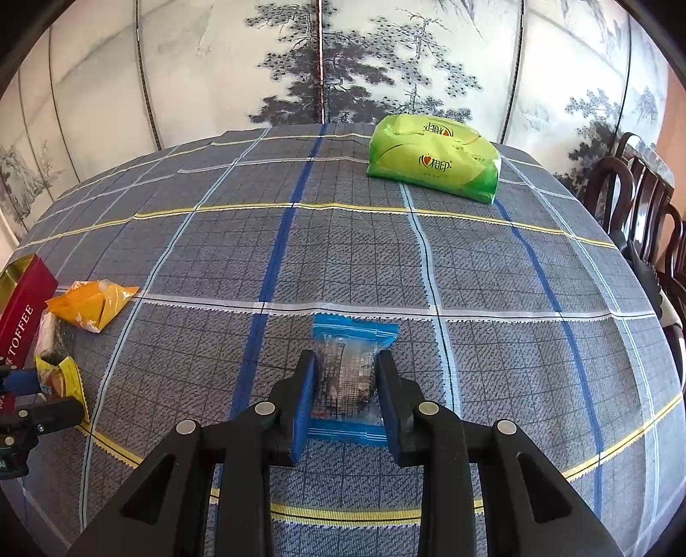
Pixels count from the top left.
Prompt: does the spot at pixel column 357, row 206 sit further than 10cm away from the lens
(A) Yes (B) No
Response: (A)

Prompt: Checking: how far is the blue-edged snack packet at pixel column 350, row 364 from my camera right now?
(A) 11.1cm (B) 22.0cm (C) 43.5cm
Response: (A)

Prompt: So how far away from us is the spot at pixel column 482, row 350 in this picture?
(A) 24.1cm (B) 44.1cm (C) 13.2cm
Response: (C)

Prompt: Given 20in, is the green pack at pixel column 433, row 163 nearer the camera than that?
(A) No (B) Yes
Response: (B)

